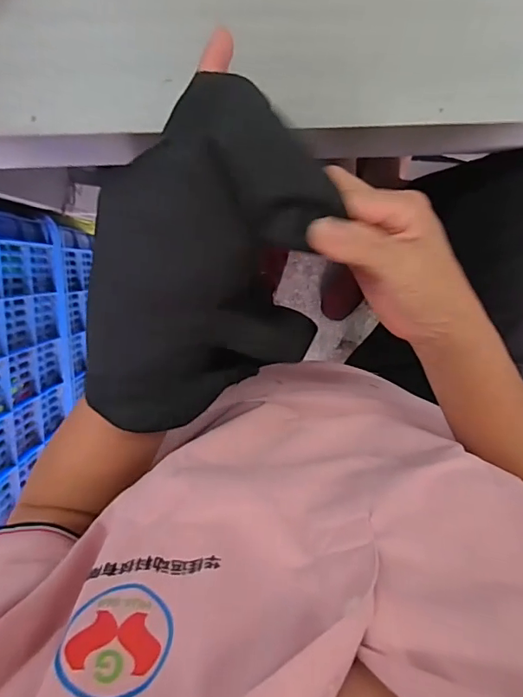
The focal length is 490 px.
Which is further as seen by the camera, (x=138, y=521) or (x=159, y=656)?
(x=138, y=521)

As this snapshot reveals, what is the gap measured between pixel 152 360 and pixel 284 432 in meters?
0.113

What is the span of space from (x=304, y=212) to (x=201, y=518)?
0.567ft

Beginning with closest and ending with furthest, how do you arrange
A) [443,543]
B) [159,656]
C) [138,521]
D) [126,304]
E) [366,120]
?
[159,656] < [443,543] < [138,521] < [126,304] < [366,120]

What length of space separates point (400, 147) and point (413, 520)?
403 millimetres

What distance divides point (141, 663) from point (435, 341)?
0.241 metres

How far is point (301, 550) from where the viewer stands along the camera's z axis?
24.5 cm

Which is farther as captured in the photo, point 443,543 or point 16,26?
point 16,26

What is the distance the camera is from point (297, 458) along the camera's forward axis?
1.112 ft

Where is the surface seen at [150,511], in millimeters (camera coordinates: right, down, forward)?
(-60, 88, 272)

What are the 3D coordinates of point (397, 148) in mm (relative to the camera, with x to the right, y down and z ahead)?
(144, -211, 514)

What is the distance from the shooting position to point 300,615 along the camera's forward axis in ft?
0.692

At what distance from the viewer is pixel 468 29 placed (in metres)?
0.435

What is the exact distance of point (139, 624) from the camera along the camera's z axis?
8.50 inches

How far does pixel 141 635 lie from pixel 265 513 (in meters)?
0.085

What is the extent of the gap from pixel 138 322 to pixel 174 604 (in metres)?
0.164

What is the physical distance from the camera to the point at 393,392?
0.455 m

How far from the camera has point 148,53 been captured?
438mm

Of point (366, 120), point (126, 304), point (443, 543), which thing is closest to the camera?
point (443, 543)

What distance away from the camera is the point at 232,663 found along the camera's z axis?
0.197 meters

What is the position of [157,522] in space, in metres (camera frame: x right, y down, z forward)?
(-0.054, 0.091, 0.264)

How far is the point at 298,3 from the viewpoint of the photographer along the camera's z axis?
45.4 centimetres

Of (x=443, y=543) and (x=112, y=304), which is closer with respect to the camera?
(x=443, y=543)
